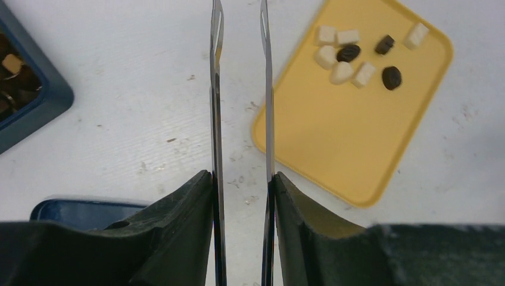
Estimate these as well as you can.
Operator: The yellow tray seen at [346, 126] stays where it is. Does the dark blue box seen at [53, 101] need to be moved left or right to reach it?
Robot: right
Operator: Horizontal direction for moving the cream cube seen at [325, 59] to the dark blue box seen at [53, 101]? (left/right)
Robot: left
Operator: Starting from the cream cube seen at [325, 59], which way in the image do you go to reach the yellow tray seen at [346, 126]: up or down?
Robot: down
